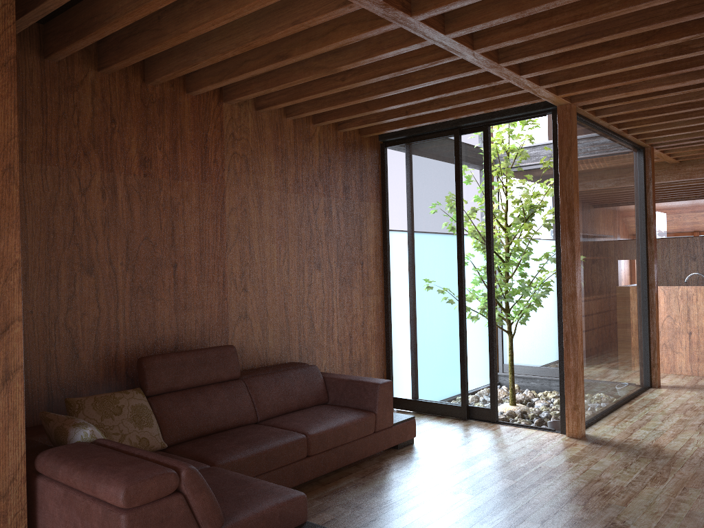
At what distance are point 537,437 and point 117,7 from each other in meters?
3.60

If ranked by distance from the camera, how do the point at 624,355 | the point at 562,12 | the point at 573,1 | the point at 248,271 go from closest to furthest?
the point at 573,1
the point at 562,12
the point at 248,271
the point at 624,355

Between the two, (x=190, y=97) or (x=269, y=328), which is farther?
(x=269, y=328)

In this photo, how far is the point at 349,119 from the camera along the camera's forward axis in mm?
4724

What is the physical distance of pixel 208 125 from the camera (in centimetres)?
384

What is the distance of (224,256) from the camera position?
3.91 metres

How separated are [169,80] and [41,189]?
103 cm

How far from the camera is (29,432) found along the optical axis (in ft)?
9.29

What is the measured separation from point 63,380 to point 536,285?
415 centimetres

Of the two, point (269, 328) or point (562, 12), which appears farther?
point (269, 328)

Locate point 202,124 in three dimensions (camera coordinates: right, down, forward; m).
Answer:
(-1.00, -0.89, 3.80)

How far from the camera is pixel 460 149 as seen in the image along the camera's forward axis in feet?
15.6

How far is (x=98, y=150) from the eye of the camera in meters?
3.27

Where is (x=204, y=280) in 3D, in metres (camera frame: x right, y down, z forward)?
(-0.98, 0.08, 3.78)

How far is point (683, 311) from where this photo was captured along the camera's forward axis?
6409 millimetres

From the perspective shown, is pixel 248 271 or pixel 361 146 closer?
pixel 248 271

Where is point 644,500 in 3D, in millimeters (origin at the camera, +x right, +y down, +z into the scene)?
(1413, 1167, 3049)

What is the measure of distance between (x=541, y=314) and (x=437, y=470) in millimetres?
3353

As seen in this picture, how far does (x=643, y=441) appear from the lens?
4.06 meters

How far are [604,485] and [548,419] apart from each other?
1969 mm

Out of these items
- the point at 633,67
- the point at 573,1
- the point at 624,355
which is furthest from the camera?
the point at 624,355

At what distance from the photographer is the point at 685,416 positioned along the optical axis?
468 centimetres

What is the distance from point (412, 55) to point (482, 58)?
381 mm
